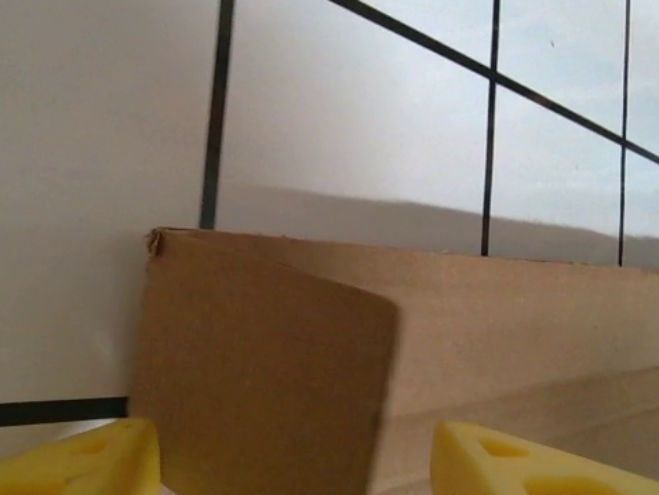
How far from the camera would you say the surface at (509, 441) is? In millimetres, please. Digits only.
84
Let me know the depth of the surface at (443, 429). In millimetres, please. Digits only.
90
Would you say the surface at (627, 73) lies more than 130 mm from where the camera is? Return a boolean.
true
Which one is less deep in the scene, the surface at (480, 283) or the surface at (134, 236)?
surface at (134, 236)
Estimate the distance that separates the surface at (397, 175) and the surface at (531, 162). In millimetres, please. Digits only.
70
Depth of the surface at (397, 175) from the viewer? In millimetres, please. Digits only.
153
Tell me the distance from the viewpoint to the surface at (531, 162). In millimetres, please. Digits only.
198
